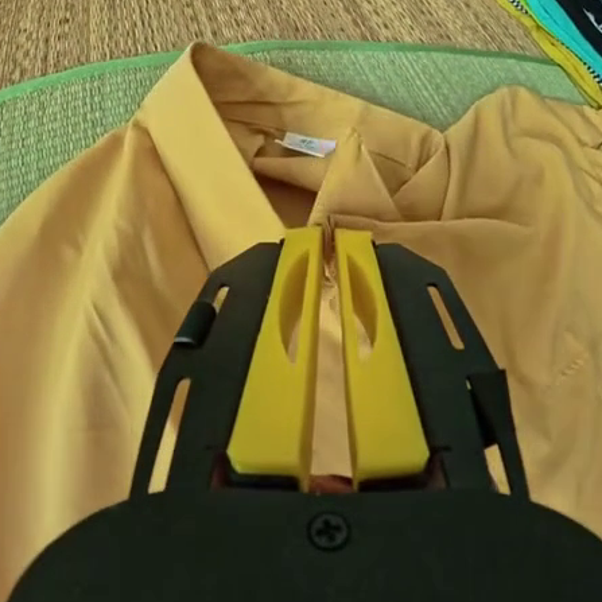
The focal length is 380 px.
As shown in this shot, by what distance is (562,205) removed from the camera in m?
0.340

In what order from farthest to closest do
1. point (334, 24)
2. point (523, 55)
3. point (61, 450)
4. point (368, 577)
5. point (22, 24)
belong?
point (523, 55) > point (334, 24) > point (22, 24) > point (61, 450) > point (368, 577)

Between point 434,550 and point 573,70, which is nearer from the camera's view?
point 434,550

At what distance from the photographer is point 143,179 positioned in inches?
9.02

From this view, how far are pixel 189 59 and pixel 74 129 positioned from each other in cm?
11.0

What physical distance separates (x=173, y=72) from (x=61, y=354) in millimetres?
198

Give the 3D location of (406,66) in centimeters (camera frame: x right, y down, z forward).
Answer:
(11.7, -26.3, 36.3)

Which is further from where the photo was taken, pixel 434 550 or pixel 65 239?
pixel 65 239

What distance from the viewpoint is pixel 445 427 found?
69mm

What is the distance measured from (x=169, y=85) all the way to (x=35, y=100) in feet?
0.436

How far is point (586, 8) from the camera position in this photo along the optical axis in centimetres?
40.7

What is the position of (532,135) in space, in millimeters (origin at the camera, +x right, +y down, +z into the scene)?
(277, -192, 369)

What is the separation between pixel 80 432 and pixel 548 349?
1.179 ft

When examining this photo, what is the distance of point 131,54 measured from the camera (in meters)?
0.278

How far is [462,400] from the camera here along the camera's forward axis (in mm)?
72

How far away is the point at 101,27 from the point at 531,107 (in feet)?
1.664

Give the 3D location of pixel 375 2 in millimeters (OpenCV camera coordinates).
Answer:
(93, -391, 391)

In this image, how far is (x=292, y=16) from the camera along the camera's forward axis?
1.116 ft

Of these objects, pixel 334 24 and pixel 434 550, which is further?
pixel 334 24

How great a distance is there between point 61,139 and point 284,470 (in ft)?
0.971

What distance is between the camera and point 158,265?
22.1 cm

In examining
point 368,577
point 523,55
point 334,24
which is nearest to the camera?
point 368,577

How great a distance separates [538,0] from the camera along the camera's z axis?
0.459 meters
